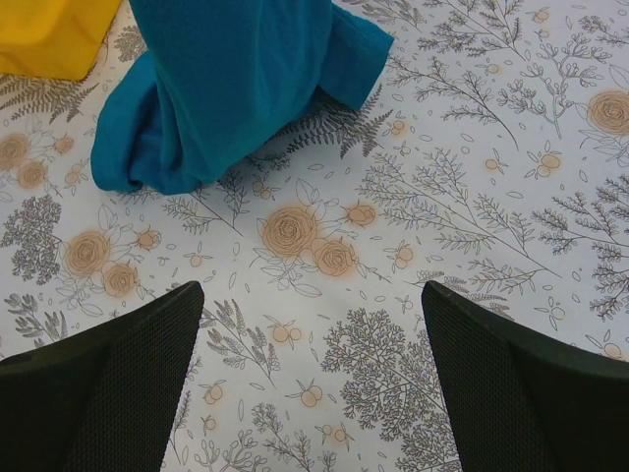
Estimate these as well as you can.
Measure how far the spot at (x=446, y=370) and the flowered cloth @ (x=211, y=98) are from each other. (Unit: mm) 173 millimetres
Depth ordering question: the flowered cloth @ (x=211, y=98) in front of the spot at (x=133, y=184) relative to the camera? yep
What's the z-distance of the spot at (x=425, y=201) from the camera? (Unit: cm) 29.1 centimetres
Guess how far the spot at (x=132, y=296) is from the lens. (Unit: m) 0.300 metres
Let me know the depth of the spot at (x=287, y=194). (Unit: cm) 30.9 centimetres
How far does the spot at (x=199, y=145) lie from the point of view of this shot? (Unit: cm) 23.6 centimetres
